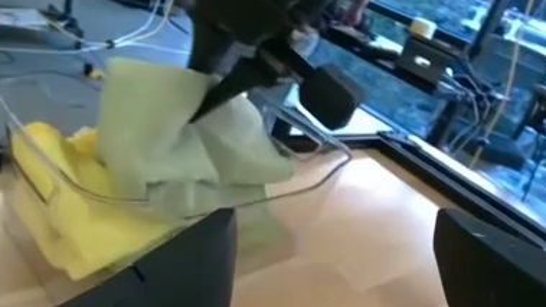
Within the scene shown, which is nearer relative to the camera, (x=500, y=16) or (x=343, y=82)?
(x=343, y=82)

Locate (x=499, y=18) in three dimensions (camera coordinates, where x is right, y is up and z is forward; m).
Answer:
(1.487, 0.891, 2.994)

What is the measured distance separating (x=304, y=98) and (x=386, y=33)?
2515mm

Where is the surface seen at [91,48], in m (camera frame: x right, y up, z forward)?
(-1.319, 0.766, 3.445)

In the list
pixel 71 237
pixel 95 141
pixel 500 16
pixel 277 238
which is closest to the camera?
pixel 71 237

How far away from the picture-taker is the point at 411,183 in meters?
0.699

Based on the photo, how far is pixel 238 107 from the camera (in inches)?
14.74

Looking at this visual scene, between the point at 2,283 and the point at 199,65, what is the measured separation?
0.199m

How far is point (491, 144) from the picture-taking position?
2267 mm

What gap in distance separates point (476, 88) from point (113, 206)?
2142 mm

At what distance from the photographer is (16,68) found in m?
2.769

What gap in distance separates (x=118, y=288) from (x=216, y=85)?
0.289 m

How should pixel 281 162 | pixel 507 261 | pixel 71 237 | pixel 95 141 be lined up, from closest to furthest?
1. pixel 507 261
2. pixel 71 237
3. pixel 95 141
4. pixel 281 162

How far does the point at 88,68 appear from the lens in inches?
120.33

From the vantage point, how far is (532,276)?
7.2 centimetres

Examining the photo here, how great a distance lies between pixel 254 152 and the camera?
38.4 cm

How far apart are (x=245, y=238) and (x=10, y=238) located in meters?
0.189

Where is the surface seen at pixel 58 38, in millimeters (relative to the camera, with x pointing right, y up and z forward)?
(-1548, 833, 3422)

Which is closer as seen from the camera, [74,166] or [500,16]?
[74,166]

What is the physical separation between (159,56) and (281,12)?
361.4cm

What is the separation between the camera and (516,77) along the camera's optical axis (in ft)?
8.987

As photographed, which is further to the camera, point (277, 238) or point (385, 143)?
point (385, 143)

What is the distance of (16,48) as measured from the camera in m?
3.049
